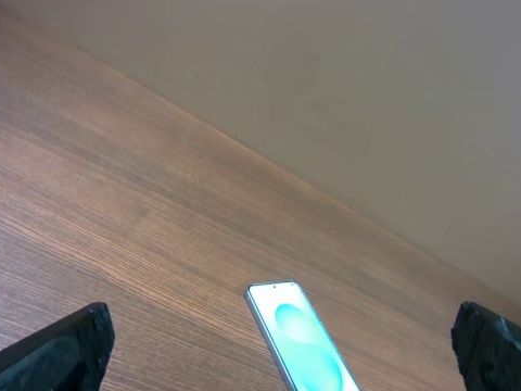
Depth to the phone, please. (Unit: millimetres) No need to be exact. 315mm.
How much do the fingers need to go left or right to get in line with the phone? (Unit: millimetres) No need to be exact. Right 20mm.
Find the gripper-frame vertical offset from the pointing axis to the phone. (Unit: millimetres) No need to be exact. Down 198mm.
